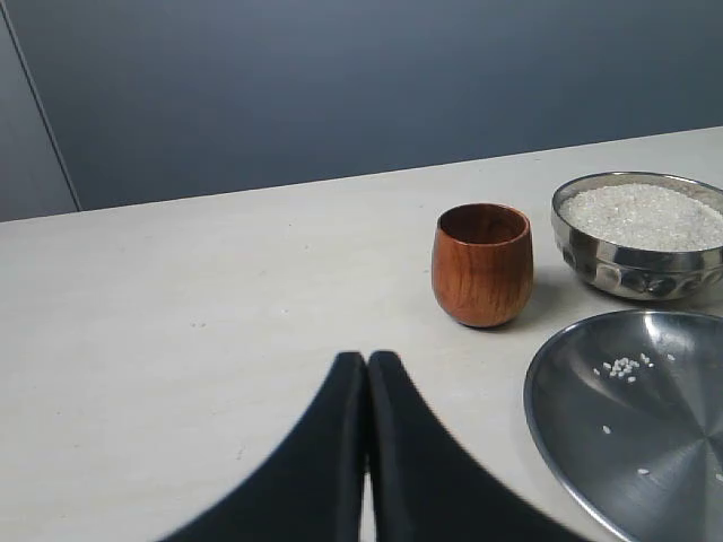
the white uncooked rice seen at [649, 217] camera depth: 436 mm
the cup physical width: 70 mm
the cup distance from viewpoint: 380 mm
